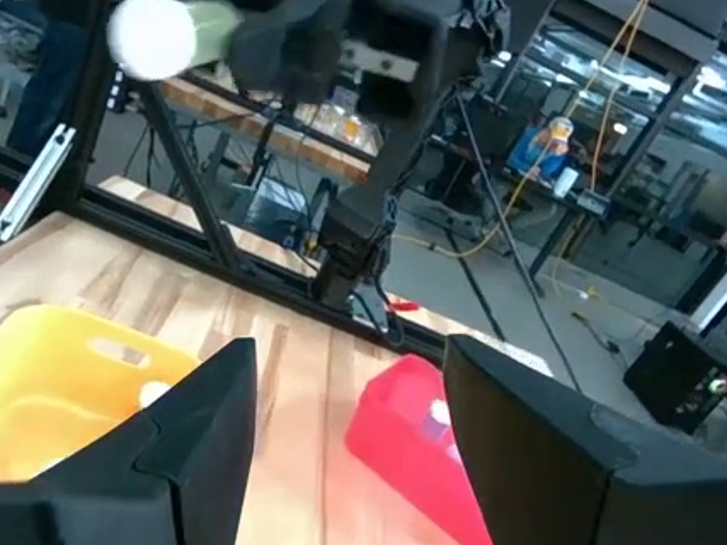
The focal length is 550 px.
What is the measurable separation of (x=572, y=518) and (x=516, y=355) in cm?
86.9

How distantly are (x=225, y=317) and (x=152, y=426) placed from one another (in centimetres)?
56.7

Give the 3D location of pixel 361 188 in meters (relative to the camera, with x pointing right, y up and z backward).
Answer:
(-0.004, 0.102, -0.678)

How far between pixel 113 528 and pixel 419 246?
4.019 meters

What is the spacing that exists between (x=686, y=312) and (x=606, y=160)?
147.6 cm

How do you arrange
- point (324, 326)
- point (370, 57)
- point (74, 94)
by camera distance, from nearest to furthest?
1. point (370, 57)
2. point (74, 94)
3. point (324, 326)

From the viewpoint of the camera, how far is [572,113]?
15.677 feet

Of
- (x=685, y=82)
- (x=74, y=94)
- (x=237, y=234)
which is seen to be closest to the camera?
(x=74, y=94)

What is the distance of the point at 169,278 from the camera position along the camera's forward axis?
0.636 m

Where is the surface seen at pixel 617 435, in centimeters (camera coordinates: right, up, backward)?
(3.1, -2.0, -7.2)

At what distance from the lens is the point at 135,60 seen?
18.1cm

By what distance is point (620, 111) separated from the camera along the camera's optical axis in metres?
4.778

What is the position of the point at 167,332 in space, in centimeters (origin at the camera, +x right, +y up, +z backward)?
(-19.8, -6.1, -54.7)

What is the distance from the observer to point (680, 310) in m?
5.091

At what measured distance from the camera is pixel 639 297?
510.0cm

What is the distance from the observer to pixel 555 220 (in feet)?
15.270

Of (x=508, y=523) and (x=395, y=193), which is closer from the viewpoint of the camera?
(x=508, y=523)

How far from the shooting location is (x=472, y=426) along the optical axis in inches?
4.02

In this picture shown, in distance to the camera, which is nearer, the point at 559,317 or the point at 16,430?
the point at 16,430

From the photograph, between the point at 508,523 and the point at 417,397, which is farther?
the point at 417,397

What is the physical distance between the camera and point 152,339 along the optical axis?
39.7 centimetres

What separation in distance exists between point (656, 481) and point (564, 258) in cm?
538.3
